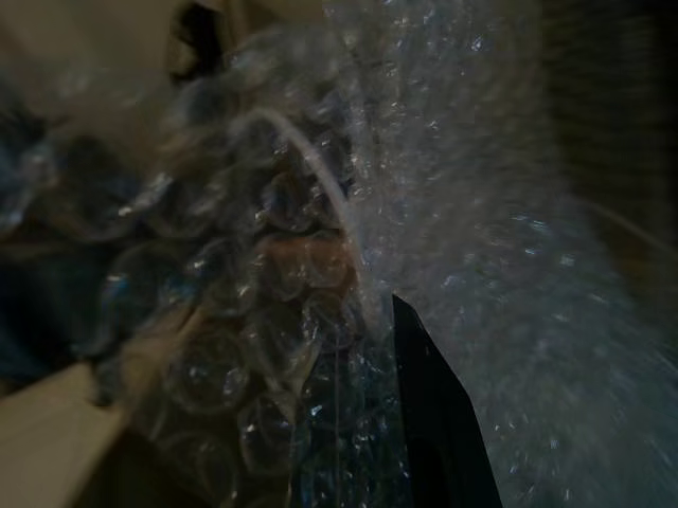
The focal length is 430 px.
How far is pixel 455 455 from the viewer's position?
66mm

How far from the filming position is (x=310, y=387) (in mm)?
77

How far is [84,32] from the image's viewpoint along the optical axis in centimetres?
81.9

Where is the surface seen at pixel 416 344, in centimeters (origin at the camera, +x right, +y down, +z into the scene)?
(1.5, 1.8, 8.1)

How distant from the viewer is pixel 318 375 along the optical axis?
78 millimetres

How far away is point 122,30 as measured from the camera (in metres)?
0.81

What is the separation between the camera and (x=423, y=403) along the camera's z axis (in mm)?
71

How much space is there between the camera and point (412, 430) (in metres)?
0.07

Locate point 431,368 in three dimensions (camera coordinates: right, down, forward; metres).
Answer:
(0.017, 0.022, 0.078)

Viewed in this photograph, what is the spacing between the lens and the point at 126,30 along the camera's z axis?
811 mm

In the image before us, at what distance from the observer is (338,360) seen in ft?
0.26

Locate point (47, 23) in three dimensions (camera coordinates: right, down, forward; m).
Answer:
(-0.552, -0.426, 0.811)
